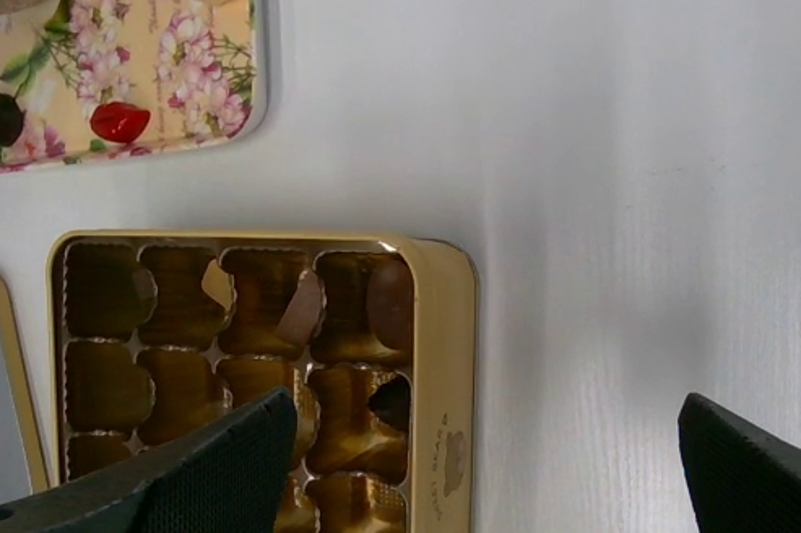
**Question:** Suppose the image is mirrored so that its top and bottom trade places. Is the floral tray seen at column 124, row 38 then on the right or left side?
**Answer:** Left.

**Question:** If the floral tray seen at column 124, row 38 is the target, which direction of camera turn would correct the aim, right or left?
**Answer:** Left.

